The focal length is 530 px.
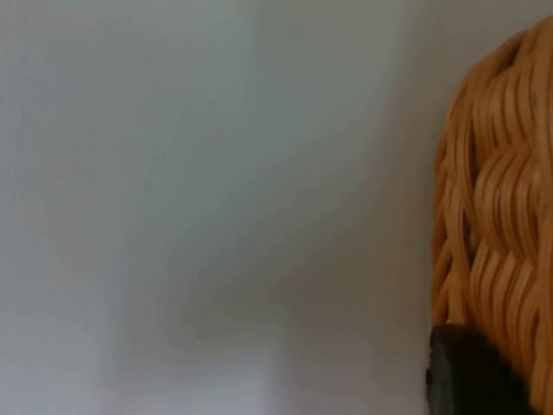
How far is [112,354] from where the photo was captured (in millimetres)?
127

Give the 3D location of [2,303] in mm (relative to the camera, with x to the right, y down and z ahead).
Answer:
(-61, 19, 117)

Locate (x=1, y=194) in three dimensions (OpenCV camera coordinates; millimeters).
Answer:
(-59, -5, 114)

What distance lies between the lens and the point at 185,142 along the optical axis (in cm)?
12.6

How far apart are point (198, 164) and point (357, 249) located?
0.167ft

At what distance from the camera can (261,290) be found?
140 mm

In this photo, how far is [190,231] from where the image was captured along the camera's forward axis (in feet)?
0.426

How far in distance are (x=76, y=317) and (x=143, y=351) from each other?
18mm

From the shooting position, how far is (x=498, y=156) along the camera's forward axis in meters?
0.113

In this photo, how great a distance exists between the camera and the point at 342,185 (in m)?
0.143

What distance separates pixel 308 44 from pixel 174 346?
8.4cm

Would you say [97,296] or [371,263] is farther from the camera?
[371,263]

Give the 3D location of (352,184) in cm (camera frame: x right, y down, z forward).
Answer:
(2.0, -0.9, 14.4)

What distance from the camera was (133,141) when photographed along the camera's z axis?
122 mm

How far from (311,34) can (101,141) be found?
5.9cm

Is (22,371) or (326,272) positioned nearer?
(22,371)

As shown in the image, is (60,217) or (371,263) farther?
(371,263)

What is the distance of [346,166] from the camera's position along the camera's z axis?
143mm

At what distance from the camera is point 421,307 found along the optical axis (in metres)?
0.159

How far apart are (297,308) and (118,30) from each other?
0.082 m

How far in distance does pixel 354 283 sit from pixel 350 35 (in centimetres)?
6.7
